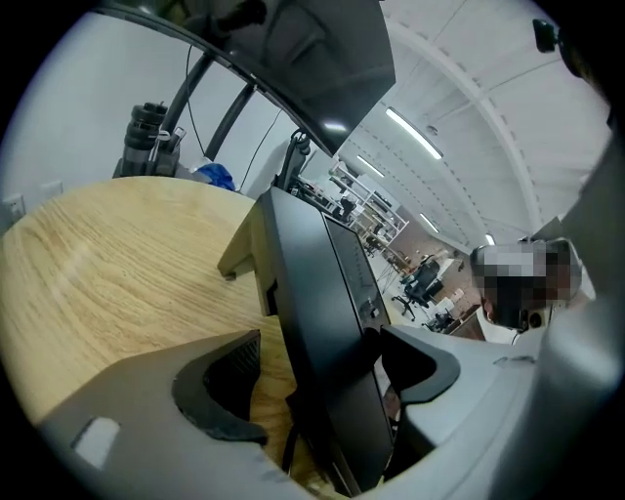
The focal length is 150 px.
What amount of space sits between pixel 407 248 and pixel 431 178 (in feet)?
7.434

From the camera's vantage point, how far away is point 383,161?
361.6cm

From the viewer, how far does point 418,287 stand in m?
2.194

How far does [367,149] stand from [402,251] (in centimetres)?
324.8

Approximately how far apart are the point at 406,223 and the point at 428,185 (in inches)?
51.48

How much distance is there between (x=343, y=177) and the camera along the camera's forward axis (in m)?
3.866

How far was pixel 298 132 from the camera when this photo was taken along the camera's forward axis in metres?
0.887

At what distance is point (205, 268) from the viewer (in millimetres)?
103

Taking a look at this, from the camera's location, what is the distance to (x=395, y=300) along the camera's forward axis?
266.2 cm

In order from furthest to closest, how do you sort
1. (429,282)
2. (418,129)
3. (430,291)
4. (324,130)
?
(430,291), (429,282), (418,129), (324,130)

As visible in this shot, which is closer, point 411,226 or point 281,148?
point 281,148

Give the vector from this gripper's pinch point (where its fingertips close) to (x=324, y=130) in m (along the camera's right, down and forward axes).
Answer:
(0.041, -0.621, 0.470)

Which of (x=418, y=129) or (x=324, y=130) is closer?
(x=324, y=130)

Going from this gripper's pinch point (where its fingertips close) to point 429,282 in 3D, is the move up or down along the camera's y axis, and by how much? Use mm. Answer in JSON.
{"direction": "down", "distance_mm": 484}

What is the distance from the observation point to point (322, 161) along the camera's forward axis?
2521 millimetres

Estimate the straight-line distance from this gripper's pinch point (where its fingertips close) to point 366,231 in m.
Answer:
4.143

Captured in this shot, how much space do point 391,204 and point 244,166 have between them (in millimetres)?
4161

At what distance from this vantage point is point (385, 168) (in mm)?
3823

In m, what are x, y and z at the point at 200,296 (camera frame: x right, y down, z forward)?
(-0.078, 0.032, 0.084)

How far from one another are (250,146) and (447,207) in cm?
453.9

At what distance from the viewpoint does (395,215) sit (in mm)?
3971

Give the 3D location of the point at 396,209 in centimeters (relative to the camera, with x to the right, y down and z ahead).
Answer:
(252.1, -125.9, 406.7)

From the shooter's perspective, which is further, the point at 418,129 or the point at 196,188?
the point at 418,129

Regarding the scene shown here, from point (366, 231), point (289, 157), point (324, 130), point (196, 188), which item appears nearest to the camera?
point (196, 188)

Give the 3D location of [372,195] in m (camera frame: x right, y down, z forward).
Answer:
(1.675, -1.581, 3.931)

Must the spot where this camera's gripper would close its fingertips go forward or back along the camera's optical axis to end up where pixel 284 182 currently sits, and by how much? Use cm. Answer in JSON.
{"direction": "forward", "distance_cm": 82.8}

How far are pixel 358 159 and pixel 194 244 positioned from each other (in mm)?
4933
